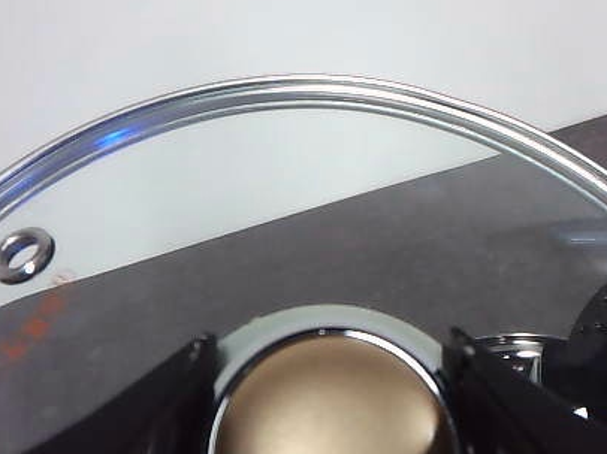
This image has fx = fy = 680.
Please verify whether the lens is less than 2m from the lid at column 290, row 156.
yes
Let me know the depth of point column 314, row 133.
It's 0.949m away.
